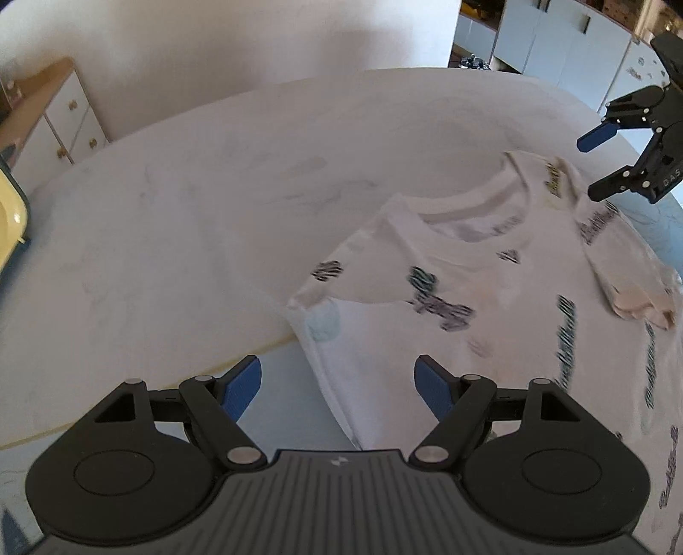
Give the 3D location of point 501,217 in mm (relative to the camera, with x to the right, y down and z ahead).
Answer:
(131, -50, 231)

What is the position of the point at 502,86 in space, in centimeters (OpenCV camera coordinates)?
(24.4, -28.6, 36.5)

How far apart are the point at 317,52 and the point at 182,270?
91.0 centimetres

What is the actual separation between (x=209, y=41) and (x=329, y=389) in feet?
2.968

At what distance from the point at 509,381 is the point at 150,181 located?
0.332 meters

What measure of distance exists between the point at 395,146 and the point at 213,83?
0.768m

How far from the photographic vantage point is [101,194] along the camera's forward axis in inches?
9.74

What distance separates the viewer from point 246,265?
21.0cm

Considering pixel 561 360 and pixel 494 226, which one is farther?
pixel 494 226

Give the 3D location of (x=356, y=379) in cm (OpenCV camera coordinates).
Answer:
(1.0, 5.8, 17.7)

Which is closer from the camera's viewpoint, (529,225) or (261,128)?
(529,225)

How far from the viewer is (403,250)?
21.2cm

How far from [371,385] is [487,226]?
0.492 feet

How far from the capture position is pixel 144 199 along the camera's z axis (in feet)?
0.790

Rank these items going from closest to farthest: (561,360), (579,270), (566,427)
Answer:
(566,427) → (561,360) → (579,270)

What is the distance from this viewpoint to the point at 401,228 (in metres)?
0.220

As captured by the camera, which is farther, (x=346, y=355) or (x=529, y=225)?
(x=529, y=225)

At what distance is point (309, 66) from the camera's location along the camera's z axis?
0.833m

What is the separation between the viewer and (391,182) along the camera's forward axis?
0.819 ft

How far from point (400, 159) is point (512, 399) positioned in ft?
0.762

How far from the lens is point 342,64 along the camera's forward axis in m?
0.872

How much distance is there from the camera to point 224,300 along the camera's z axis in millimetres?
198

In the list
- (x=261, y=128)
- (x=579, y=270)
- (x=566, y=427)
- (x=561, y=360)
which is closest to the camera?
(x=566, y=427)
